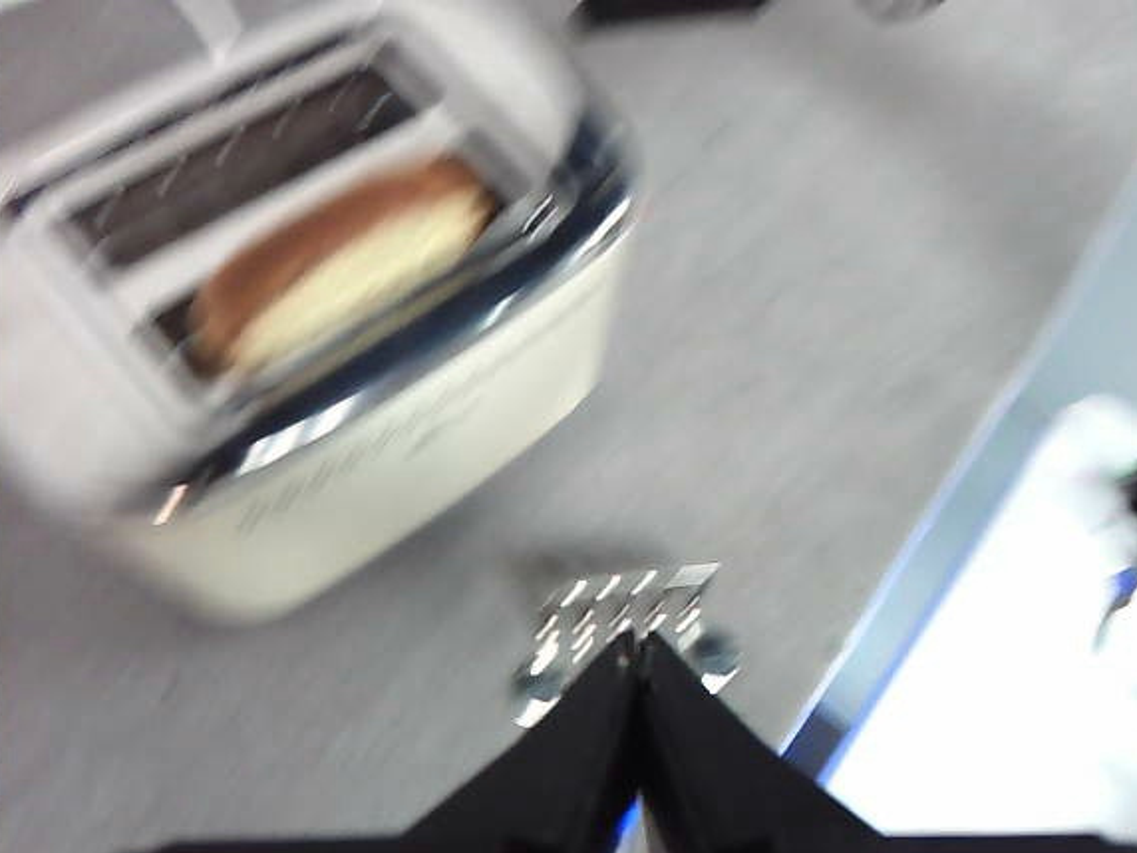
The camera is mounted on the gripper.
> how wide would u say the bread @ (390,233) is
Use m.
0.042 meters
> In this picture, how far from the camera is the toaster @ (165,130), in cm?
33.1 centimeters
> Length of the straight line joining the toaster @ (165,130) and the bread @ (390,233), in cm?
9.5 centimeters
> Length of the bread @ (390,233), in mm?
118 millimeters
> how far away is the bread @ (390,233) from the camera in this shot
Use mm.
320 millimeters
